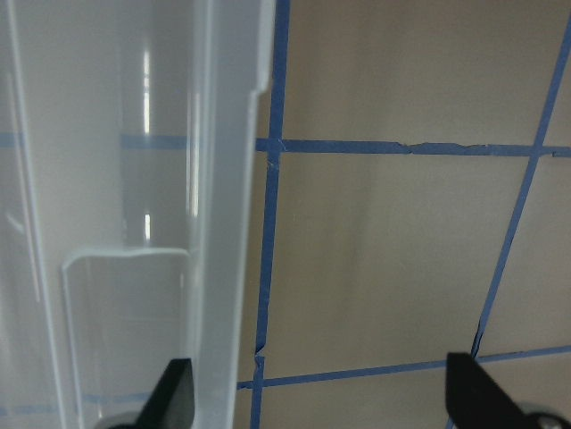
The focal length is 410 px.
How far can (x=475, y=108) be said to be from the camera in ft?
1.126

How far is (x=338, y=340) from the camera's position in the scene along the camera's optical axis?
411 mm

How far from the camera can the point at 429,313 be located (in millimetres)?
423

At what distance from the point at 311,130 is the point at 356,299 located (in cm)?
17.1

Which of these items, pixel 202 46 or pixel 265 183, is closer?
pixel 202 46

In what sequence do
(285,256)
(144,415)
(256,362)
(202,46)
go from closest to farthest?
(144,415)
(202,46)
(285,256)
(256,362)

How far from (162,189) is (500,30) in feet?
0.946

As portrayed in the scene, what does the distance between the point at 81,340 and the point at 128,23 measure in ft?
0.833

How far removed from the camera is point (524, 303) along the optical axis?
1.470 ft

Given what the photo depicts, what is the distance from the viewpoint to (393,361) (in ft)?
1.441

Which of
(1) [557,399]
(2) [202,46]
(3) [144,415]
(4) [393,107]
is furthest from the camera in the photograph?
(1) [557,399]

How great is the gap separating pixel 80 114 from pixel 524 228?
40.1 centimetres

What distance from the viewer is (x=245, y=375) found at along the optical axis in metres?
0.404

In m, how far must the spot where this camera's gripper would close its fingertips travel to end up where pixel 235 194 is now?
0.190

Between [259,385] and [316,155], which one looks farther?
[259,385]

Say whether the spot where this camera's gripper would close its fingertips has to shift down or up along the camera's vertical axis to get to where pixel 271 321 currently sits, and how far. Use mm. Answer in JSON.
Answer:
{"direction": "down", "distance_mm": 41}

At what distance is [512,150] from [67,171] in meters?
0.364

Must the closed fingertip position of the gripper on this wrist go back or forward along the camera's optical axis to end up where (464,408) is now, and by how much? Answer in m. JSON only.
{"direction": "back", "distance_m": 0.030}

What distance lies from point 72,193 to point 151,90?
0.095m

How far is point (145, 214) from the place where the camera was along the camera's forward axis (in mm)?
318

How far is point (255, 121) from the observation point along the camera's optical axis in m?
0.308

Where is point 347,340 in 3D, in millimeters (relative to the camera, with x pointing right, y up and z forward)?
(60, -125, 413)

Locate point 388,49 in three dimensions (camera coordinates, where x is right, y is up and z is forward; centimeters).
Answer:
(7.5, 12.2, 30.8)

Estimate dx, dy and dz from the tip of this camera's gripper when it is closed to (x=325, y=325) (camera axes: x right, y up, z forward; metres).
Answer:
(0.025, -0.049, 0.240)

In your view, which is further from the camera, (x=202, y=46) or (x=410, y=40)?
(x=410, y=40)

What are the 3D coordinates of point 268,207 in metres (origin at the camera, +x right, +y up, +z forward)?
(-0.016, 0.005, 0.338)

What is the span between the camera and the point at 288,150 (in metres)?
0.323
